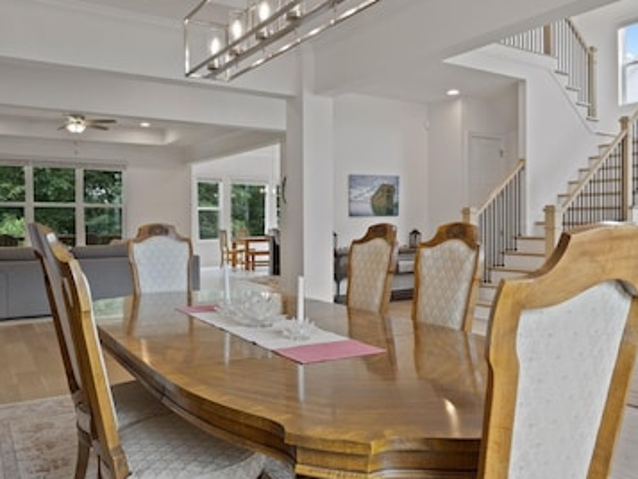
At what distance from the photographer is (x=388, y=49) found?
4401 millimetres

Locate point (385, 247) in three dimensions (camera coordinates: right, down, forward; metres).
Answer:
(0.34, 0.04, 2.92)

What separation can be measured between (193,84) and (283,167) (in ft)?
4.38

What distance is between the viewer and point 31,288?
609cm

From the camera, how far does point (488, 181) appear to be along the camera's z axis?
8422mm

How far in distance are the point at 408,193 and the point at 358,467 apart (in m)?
8.27

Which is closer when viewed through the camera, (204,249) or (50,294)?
(50,294)

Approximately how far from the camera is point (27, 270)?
238 inches

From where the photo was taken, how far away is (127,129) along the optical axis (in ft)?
32.9

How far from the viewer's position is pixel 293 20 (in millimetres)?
2168

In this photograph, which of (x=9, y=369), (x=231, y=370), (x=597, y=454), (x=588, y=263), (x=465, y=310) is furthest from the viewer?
(x=9, y=369)

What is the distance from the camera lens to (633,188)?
683 cm

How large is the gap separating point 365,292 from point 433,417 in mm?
1835

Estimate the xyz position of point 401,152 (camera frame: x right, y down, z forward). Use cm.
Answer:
(133, -141, 910)

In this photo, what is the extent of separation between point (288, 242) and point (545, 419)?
4738 millimetres

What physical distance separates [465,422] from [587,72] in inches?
313

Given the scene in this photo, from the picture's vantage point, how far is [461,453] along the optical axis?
112 centimetres

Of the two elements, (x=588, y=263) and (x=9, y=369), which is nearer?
(x=588, y=263)

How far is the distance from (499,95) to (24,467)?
288 inches

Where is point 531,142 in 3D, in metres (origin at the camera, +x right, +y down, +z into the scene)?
(2.65, -1.22, 6.99)

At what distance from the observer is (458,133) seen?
27.3 ft

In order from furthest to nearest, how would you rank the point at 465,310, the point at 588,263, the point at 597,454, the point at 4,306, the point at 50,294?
the point at 4,306, the point at 465,310, the point at 50,294, the point at 597,454, the point at 588,263

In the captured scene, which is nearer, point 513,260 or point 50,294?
point 50,294
